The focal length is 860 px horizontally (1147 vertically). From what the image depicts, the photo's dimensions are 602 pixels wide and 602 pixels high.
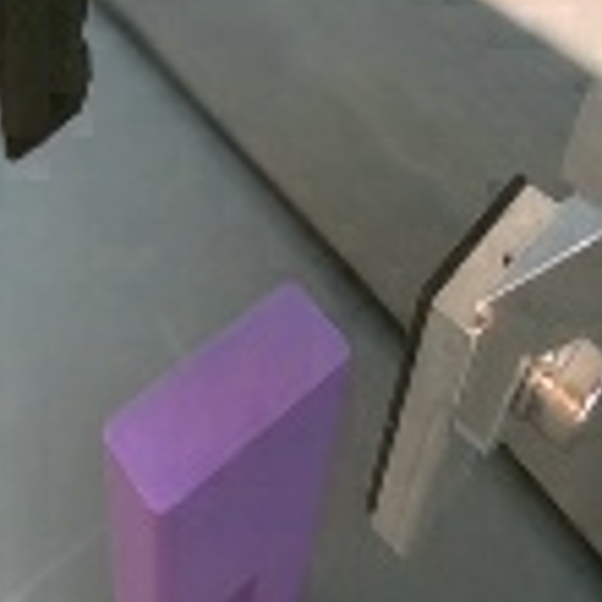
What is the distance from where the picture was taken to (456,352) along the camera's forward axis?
11.6 centimetres

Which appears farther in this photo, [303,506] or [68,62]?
[303,506]

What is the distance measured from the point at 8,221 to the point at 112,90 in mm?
75

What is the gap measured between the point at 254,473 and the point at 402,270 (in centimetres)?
15.3

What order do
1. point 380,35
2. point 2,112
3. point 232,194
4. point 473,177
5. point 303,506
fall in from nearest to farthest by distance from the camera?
1. point 2,112
2. point 303,506
3. point 473,177
4. point 380,35
5. point 232,194

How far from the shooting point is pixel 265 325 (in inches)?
7.42

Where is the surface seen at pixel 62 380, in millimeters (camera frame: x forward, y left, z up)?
(298, 85, -21)

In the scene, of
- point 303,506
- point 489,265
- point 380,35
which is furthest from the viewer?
point 380,35

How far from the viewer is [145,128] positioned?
37.3cm

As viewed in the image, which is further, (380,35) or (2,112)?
(380,35)

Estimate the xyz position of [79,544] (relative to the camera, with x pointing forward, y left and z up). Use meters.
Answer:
(0.265, 0.071, -0.059)

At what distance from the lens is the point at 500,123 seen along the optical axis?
0.310m

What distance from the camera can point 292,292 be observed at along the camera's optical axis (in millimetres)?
194

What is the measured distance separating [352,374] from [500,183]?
0.227ft

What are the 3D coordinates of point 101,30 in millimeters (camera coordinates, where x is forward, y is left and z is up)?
(406, 94, 95)

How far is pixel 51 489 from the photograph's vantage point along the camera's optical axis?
0.274m

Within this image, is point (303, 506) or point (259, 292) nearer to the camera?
point (303, 506)

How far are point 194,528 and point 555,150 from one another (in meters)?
0.179

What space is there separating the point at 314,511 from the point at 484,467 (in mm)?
99

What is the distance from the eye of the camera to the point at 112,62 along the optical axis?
39.5 cm

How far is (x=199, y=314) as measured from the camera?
1.058 feet

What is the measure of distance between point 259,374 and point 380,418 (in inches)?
5.27

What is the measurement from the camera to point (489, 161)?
31.1cm
